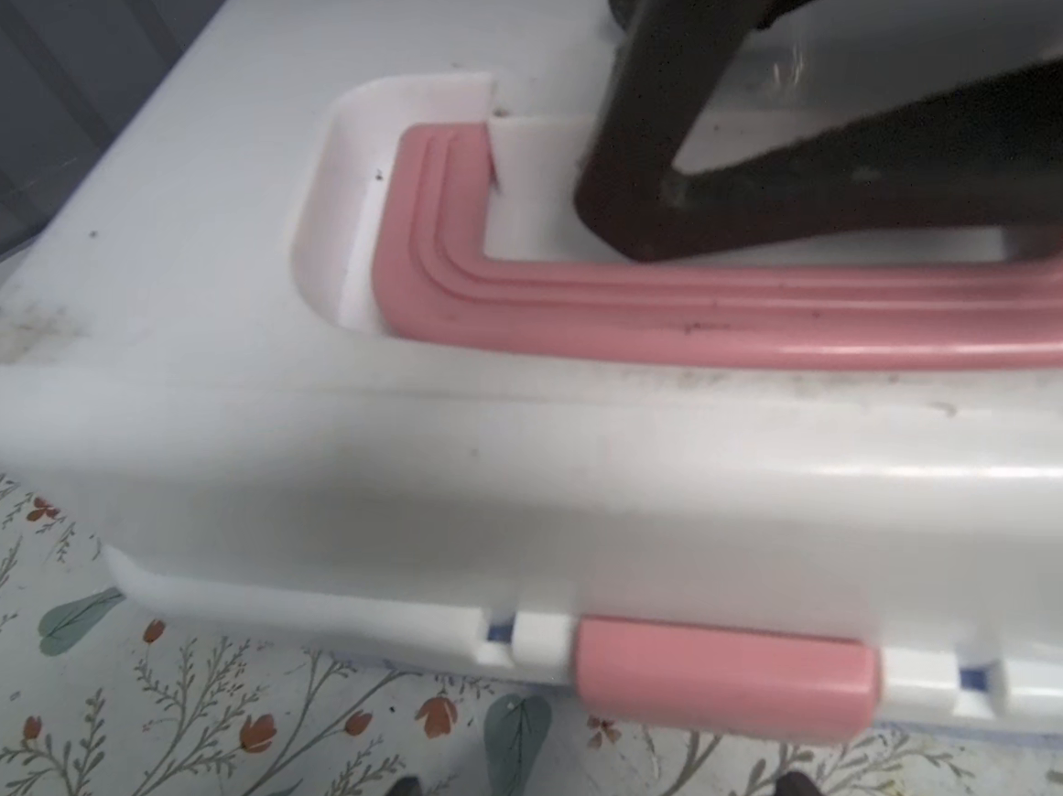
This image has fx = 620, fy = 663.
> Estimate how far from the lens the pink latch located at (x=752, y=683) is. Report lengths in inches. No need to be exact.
around 4 inches
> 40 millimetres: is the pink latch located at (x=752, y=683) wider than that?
no
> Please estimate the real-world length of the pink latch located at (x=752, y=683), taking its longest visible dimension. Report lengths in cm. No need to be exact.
around 5 centimetres
